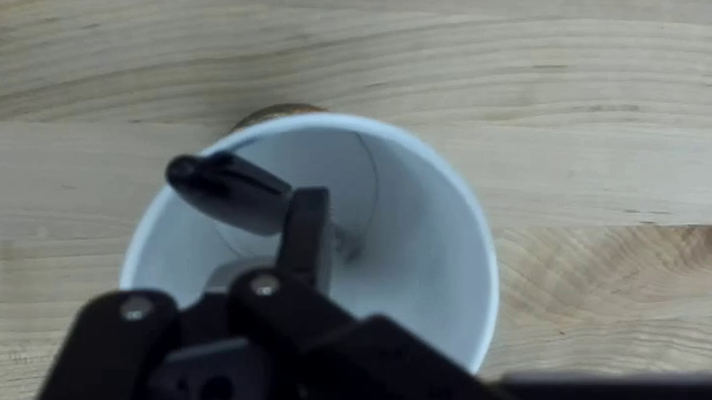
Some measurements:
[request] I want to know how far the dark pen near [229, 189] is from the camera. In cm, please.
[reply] 15.3 centimetres
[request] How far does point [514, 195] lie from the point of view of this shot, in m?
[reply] 0.288 metres
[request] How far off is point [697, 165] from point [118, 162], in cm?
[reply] 22.9 centimetres
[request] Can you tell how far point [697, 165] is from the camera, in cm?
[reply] 29.7 centimetres
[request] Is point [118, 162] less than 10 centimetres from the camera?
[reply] No
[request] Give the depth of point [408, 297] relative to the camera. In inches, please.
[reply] 8.8 inches
